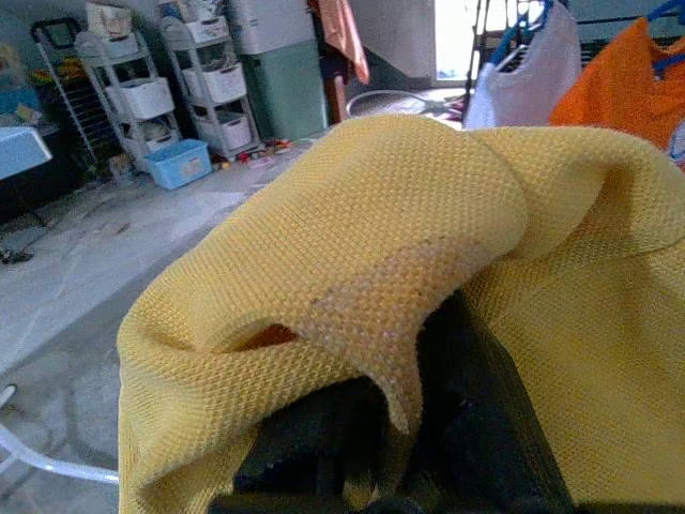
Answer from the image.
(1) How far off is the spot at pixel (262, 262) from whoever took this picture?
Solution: It's about 6.4 cm away.
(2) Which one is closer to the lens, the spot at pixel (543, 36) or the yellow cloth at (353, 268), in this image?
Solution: The yellow cloth at (353, 268) is closer to the camera.
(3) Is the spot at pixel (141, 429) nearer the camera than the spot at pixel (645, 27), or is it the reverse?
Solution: The spot at pixel (141, 429), it seems.
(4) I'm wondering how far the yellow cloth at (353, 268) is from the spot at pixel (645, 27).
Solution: Somewhere around 62.6 cm.
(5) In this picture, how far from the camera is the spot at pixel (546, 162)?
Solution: 6.8 cm or so.
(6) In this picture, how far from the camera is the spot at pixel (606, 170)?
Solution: Around 7.3 cm.
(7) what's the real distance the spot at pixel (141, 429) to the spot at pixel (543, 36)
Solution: Best guess: 71.5 cm.
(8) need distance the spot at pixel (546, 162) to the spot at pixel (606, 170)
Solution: Best guess: 1.3 cm.
